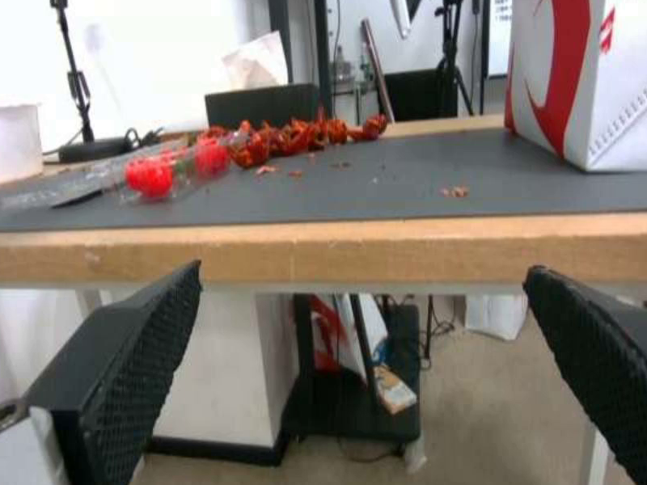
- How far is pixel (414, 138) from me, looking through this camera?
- 589 mm
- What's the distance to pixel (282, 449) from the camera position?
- 1198 mm
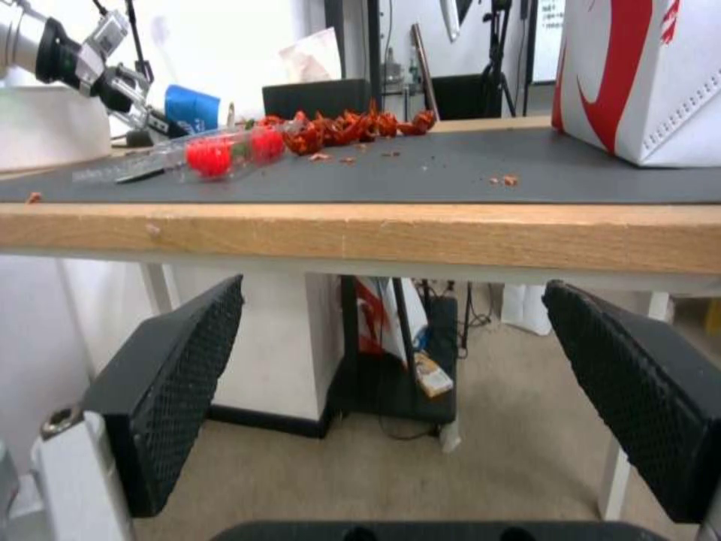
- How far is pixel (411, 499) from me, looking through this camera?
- 999 mm
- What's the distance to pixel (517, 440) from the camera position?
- 1127 mm
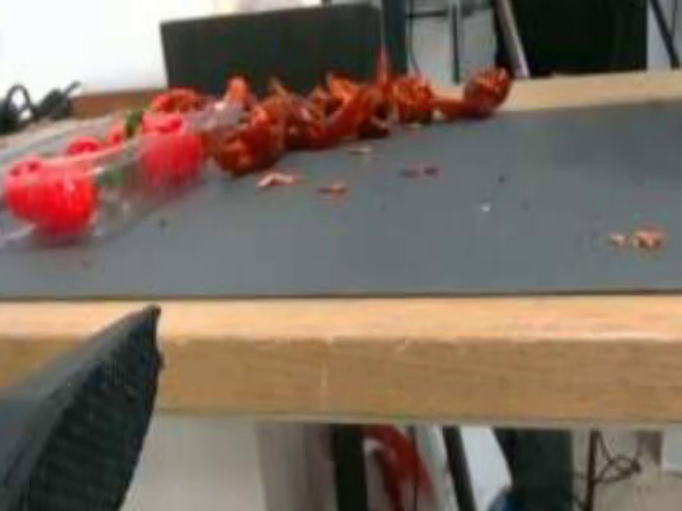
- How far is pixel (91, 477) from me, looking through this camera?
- 97 mm
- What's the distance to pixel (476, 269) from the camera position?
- 284 mm
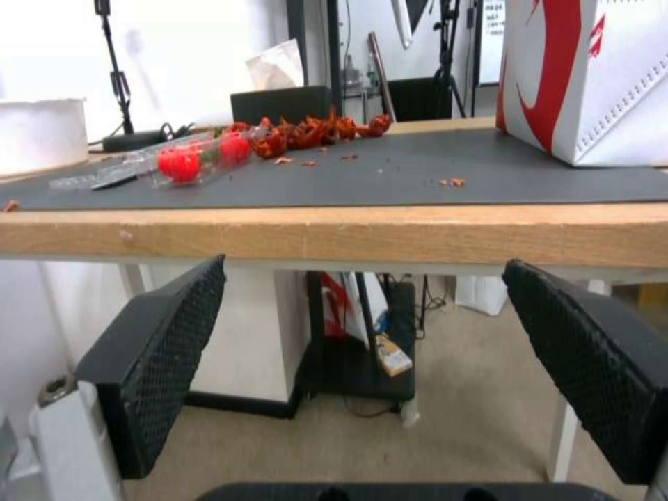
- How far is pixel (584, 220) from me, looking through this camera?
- 192 mm
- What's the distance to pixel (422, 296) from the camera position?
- 1723 mm
